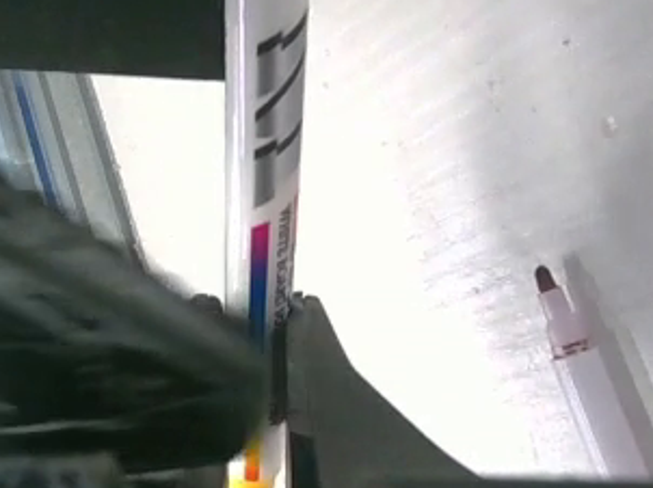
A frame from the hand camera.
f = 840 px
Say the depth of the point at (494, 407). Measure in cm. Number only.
18.1
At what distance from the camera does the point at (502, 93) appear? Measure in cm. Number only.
16.6
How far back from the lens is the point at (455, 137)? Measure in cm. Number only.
17.6
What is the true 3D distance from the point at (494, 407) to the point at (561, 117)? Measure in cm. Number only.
6.3
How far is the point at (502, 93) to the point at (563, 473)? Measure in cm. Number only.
7.6
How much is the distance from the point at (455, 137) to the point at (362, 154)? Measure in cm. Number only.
2.7
